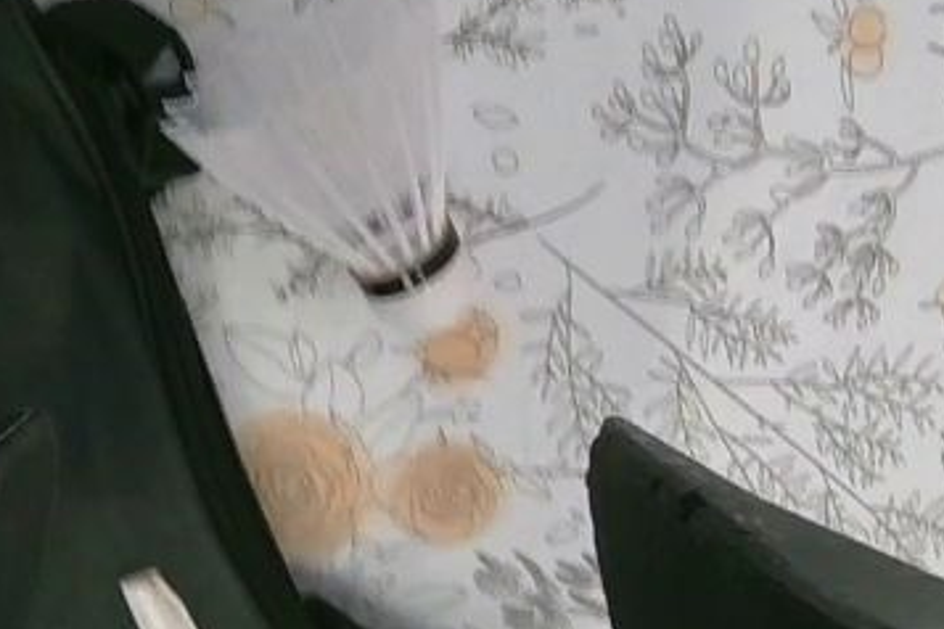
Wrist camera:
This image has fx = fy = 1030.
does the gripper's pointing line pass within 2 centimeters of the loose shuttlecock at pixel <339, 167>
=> No.
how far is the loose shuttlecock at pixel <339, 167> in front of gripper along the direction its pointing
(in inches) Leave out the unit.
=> 4.2
